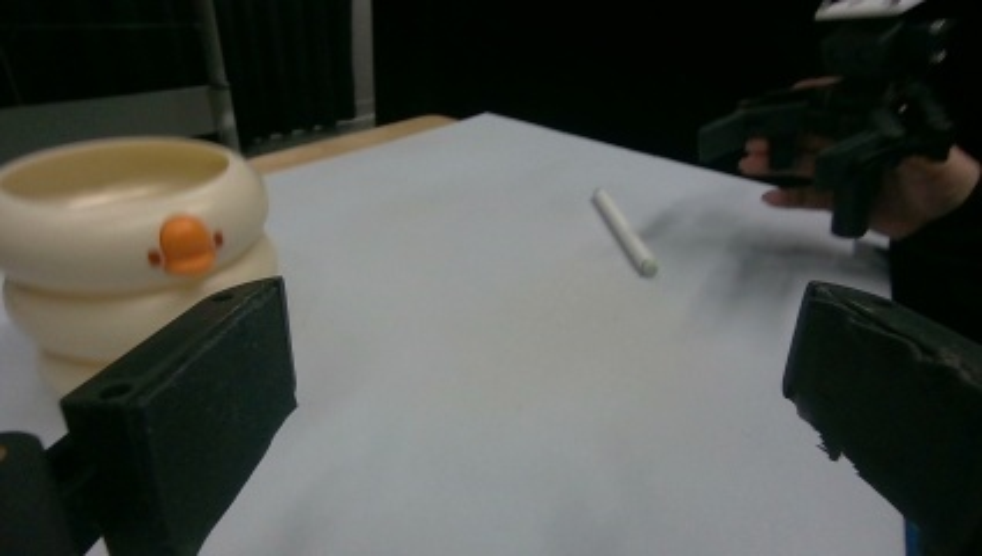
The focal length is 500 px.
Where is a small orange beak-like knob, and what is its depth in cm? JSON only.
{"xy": [186, 244], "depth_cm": 18.2}
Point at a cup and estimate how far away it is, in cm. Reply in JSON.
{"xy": [121, 249], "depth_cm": 17.4}
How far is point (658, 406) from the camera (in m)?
0.257
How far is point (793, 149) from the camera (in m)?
0.368
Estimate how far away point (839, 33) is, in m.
0.330
